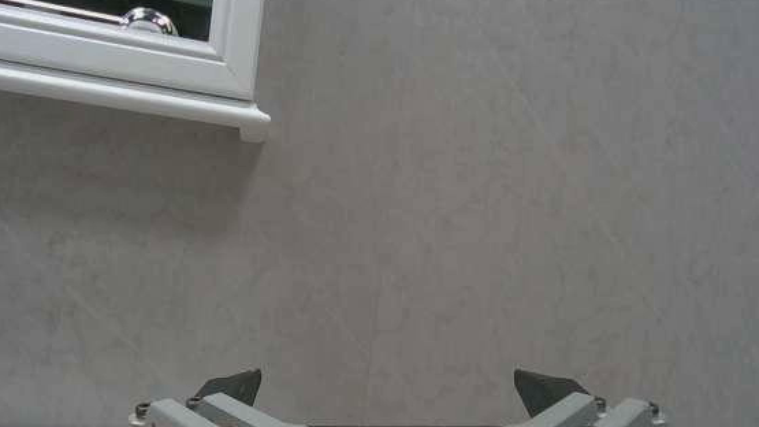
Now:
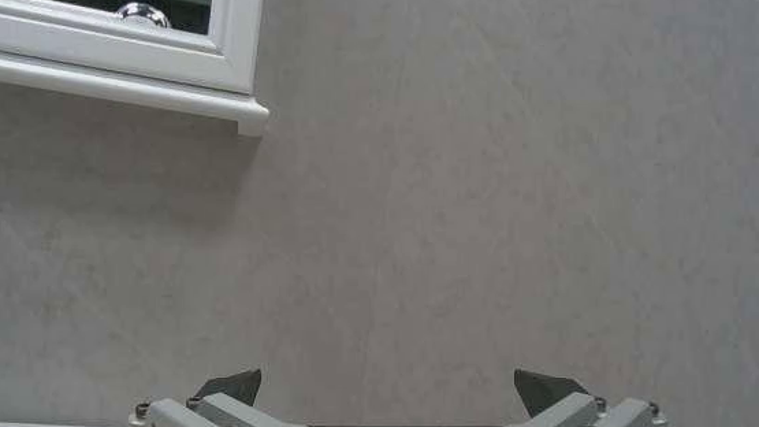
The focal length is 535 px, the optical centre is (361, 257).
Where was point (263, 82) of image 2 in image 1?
[264, 88]
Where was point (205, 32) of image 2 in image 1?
[207, 38]
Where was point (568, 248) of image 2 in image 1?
[575, 252]
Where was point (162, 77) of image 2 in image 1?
[162, 84]
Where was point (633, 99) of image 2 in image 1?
[641, 101]
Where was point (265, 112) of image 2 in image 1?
[267, 119]
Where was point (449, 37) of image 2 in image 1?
[453, 40]
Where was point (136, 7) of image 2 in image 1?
[142, 12]
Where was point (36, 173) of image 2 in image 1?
[39, 180]
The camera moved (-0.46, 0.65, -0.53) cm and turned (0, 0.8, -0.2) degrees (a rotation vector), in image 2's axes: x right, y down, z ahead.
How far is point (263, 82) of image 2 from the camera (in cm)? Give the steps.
Match in image 1: (264, 88)
Lens distortion: small
Corrected for the turn = (264, 88) rotated by (0, -0.8, 0.2) degrees = (257, 87)
Parallax in x = 257 - 263 = -6 px, too small to triangulate
Estimated depth ~ 60.5 cm
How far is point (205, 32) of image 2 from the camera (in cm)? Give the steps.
Match in image 1: (207, 38)
Lens distortion: small
Corrected for the turn = (207, 38) rotated by (0, -0.8, 0.2) degrees = (200, 37)
Parallax in x = 200 - 205 = -5 px, too small to triangulate
Estimated depth ~ 51.9 cm
